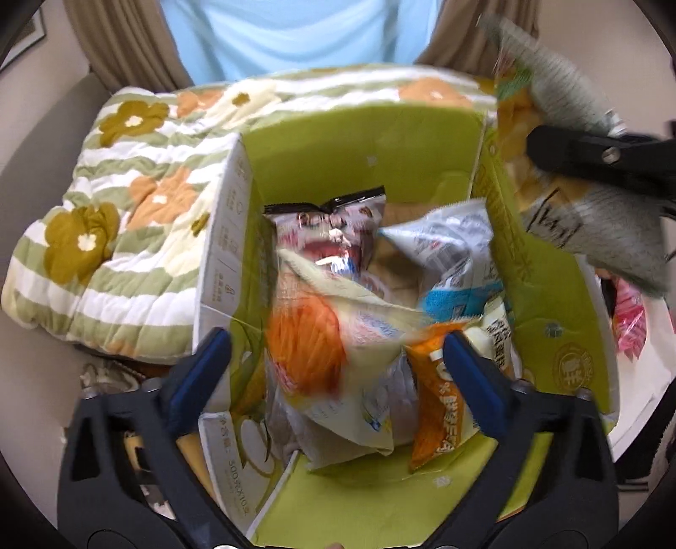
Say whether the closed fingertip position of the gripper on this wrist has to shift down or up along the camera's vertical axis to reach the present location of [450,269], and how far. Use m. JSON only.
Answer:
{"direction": "up", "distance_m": 0.028}

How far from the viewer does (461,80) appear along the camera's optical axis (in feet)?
2.803

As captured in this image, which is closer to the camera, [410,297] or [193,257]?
[410,297]

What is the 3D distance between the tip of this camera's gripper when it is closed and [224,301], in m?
0.075

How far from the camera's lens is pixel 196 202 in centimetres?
57.6

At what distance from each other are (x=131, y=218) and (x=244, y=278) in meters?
0.603

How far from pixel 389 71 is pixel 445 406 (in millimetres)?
1101

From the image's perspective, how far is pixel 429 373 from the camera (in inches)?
5.59

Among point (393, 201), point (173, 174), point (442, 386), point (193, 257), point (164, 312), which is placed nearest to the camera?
point (442, 386)

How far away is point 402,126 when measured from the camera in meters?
0.226

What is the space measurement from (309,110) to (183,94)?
0.610 m

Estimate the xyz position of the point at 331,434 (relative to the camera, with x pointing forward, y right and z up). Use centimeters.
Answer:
(16.6, -0.5, -13.1)

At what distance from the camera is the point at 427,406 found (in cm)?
14.9

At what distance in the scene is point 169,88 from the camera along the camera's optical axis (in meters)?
0.874

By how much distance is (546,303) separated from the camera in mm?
165

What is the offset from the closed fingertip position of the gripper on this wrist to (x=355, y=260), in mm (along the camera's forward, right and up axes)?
(70, 14, 35)

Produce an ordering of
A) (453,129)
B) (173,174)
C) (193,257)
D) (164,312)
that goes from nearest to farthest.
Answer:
(453,129), (164,312), (193,257), (173,174)

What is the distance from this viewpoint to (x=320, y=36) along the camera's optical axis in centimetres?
92.6

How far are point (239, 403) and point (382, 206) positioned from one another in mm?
200

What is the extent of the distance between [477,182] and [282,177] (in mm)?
210

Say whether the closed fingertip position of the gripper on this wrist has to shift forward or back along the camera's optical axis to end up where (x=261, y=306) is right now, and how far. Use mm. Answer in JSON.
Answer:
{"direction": "forward", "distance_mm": 72}

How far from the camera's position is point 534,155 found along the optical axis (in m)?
0.078

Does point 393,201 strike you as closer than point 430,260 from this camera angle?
No

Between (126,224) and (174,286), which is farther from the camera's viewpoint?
(126,224)

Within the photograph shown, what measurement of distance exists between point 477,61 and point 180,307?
158.1cm

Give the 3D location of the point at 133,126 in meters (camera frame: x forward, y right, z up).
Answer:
(0.628, -0.735, 0.482)

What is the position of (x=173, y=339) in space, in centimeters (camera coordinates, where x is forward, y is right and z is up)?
(41.6, -31.7, -15.2)
